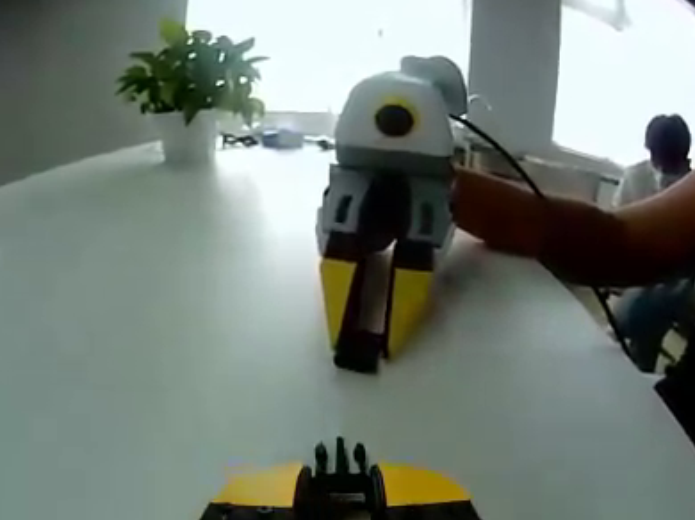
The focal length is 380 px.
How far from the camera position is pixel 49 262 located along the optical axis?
275 millimetres

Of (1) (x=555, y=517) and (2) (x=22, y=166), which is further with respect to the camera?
(2) (x=22, y=166)

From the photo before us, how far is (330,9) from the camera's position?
206.6 cm

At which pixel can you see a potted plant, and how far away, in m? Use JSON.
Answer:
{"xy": [193, 93], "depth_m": 0.736}

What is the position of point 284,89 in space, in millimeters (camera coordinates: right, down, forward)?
(-398, -1115, 2263)

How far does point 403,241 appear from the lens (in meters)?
0.22

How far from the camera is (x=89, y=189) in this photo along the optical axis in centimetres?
56.7

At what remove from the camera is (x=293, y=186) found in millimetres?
600

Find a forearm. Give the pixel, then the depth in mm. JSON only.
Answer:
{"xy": [580, 227], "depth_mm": 334}

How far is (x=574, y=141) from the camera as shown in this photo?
2.23 metres

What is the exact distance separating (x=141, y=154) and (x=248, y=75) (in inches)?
18.02

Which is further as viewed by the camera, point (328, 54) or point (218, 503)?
point (328, 54)

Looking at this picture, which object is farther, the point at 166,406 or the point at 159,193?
the point at 159,193

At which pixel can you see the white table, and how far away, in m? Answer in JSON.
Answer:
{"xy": [29, 378], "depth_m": 0.142}

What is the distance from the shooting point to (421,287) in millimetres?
204

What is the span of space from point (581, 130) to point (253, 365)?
2.83 metres

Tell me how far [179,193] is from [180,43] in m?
0.53

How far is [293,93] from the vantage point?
7.459ft

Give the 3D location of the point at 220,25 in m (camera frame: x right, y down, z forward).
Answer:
(-0.825, -1.596, 2.079)

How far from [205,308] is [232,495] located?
0.17 meters
